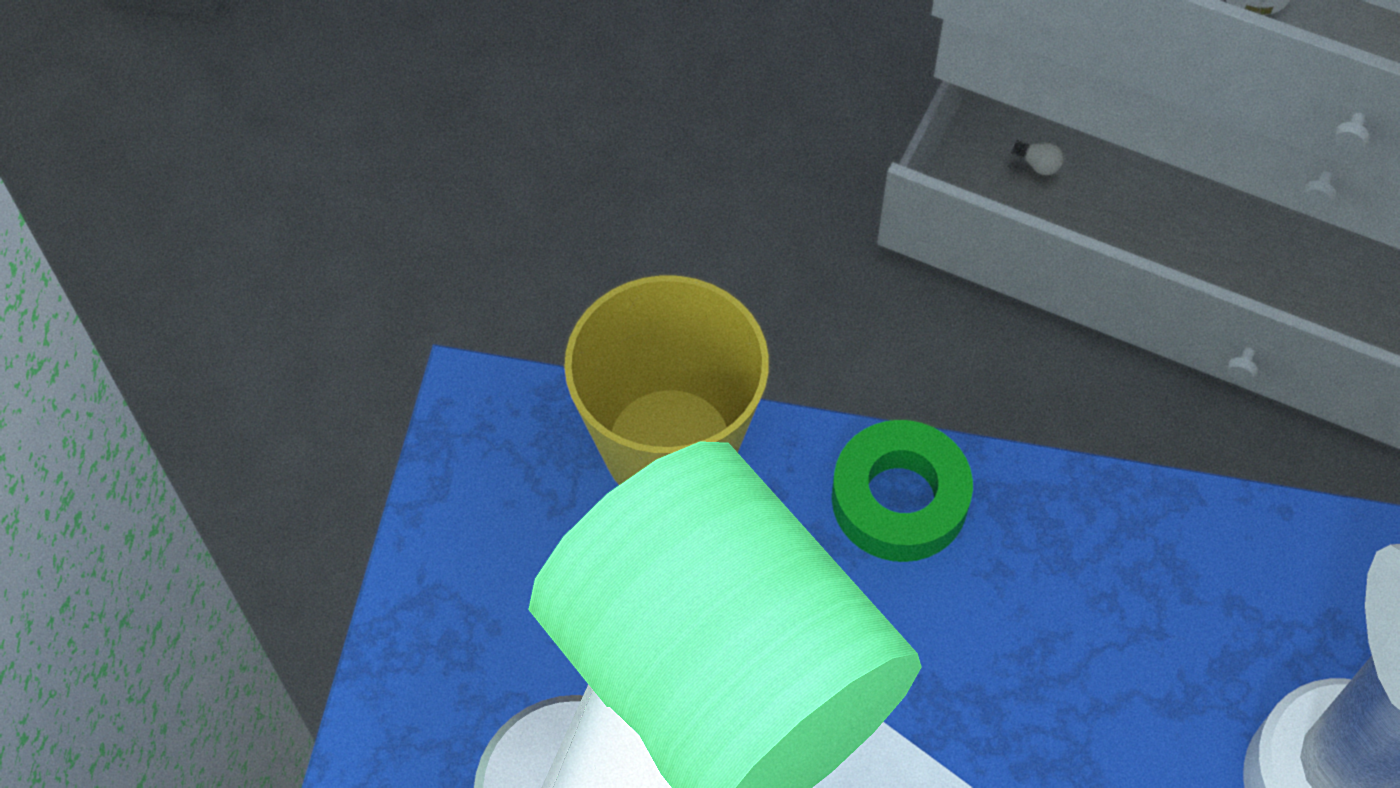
1. Which of the point at (1273,784) and the point at (819,136) is at the front, depth-wise?
The point at (1273,784) sits closer.
2. Need depth of the cup at pixel (665,370) from the camera. No need to be exact.
Its depth is about 908 mm.
3. Check: the point at (21,169) nearer than 4900 mm to camera? Return a boolean.
true
4. The point at (1371,759) is further than the point at (851,696) by how much? No need to be exact.
Approximately 324 mm.
5. Going by depth from the camera, is the point at (1346,168) the nearer one relative to the point at (790,751)? Return a boolean.
false
6. What distance separates the cup at pixel (665,370) from the point at (790,751)? No need to be exact.
The distance is about 501 mm.
